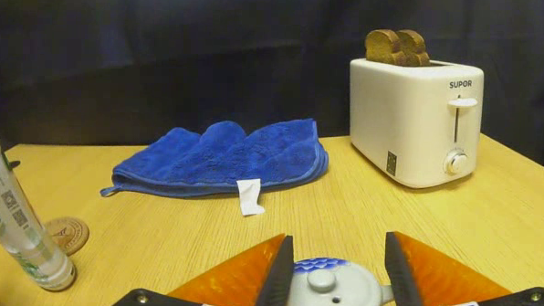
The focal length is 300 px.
1. Can you tell if the spot at [116, 70] is more than 40 in away from the camera? True or false?
false
2. Of the spot at [459, 210] and the spot at [361, 290], which one is farther from the camera? Answer in a sentence.
Comparing the spot at [361, 290] with the spot at [459, 210], the object at greater depth is the spot at [459, 210].
3. For this image, determine the depth of the spot at [237, 135]. Answer in a sentence.
From the lens, the spot at [237, 135] is about 18.7 in away.
